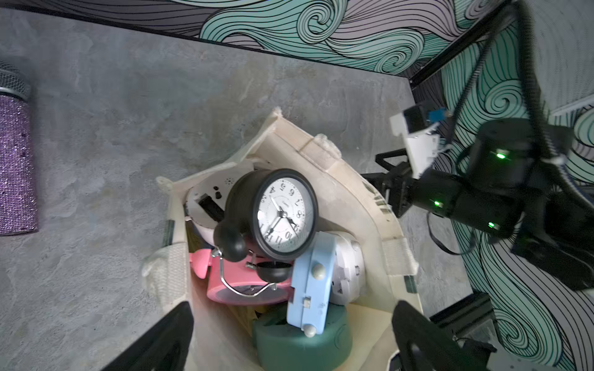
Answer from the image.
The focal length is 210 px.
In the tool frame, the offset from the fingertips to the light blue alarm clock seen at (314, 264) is 2.1 cm right, 6.6 cm down and 8.9 cm forward.
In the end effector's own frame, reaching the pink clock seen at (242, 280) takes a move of 5.3 cm left, 8.9 cm down and 9.1 cm forward.
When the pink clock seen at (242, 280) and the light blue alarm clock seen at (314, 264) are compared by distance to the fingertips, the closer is the light blue alarm clock.
